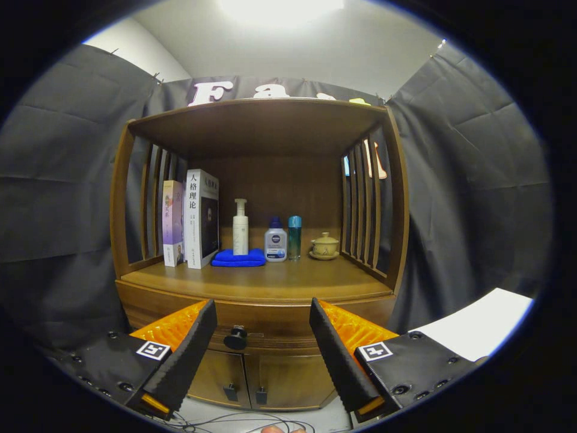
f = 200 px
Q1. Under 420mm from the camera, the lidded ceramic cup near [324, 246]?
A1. nope

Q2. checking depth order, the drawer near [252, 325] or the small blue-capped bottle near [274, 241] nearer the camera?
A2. drawer

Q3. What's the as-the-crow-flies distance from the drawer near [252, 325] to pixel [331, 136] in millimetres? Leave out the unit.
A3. 513

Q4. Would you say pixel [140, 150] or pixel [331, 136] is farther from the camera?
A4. pixel [140, 150]

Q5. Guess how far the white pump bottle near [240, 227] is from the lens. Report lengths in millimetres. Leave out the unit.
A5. 527

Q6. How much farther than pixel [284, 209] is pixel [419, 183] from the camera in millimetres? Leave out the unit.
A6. 335

